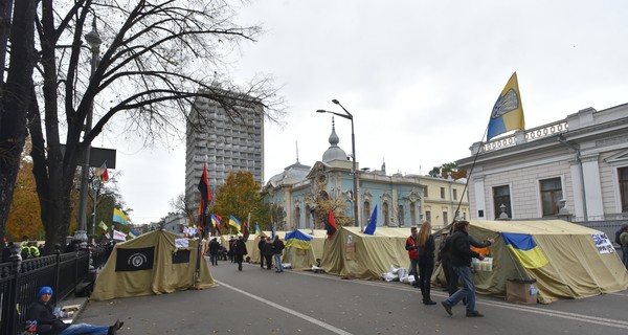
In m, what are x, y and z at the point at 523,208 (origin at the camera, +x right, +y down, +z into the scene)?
(12.47, 2.46, 24.62)

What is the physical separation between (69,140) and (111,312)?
4.74 m

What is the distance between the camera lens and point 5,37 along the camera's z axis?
5.34 metres

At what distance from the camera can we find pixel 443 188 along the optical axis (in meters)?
66.4

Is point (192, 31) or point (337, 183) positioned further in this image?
point (337, 183)

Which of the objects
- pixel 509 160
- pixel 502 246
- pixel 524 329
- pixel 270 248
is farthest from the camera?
pixel 509 160

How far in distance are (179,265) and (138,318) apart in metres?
4.13

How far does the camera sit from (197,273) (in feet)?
41.3

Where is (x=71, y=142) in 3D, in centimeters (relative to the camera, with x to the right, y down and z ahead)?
(-640, -65, 1095)

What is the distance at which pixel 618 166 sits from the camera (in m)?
20.2

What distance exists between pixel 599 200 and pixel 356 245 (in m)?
13.8

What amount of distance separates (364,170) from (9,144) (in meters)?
53.4

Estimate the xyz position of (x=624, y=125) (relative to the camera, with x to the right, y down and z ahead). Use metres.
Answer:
(14.62, -2.00, 19.53)

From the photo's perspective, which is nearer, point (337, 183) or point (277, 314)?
point (277, 314)

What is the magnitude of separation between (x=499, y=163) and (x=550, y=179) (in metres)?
3.24

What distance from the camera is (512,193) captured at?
82.8ft

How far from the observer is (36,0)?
666cm

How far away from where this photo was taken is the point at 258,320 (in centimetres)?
781

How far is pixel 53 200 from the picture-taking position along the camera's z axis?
1005cm

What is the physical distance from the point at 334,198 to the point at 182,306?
42.2 metres

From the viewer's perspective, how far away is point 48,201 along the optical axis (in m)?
10.0

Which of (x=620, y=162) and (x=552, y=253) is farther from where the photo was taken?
(x=620, y=162)

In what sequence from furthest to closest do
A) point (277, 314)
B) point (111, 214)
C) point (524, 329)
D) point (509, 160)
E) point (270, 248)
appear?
1. point (111, 214)
2. point (509, 160)
3. point (270, 248)
4. point (277, 314)
5. point (524, 329)
